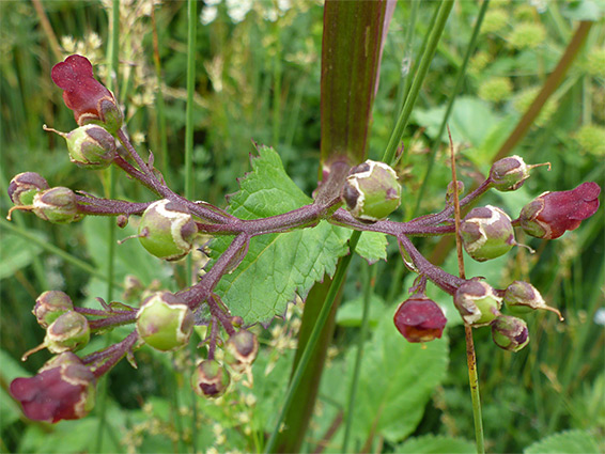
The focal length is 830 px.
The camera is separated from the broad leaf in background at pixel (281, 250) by 10 cm.
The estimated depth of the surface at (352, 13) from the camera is 10 cm.
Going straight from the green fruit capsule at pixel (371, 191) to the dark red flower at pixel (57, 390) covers 4 cm.
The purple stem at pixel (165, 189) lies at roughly 9 cm from the camera.
